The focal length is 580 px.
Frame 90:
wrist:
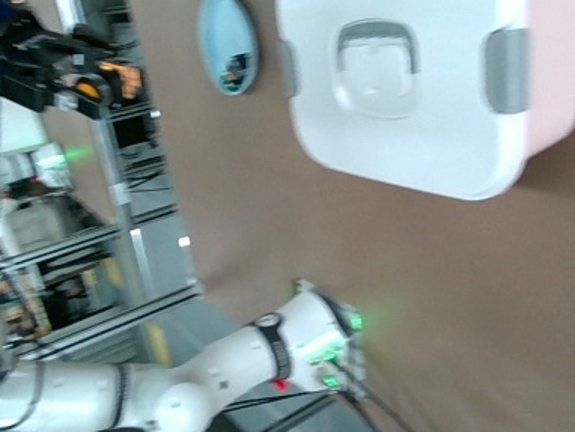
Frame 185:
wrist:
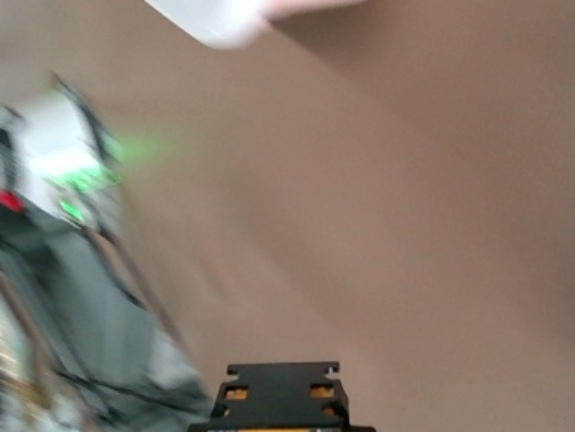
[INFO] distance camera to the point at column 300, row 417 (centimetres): 13.5
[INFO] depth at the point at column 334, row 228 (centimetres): 55.9
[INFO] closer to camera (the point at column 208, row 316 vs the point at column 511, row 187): point at column 511, row 187
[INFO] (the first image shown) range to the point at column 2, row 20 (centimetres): 57.6
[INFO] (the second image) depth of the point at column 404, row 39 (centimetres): 44.2
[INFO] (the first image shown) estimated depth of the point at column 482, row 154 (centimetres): 50.5
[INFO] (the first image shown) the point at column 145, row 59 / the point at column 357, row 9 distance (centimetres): 103.1
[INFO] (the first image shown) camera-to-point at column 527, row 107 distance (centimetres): 47.0
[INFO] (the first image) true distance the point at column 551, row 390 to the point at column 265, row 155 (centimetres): 66.6
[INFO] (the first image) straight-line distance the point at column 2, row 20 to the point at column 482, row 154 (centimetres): 46.5
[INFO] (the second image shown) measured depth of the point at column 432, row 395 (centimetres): 51.3
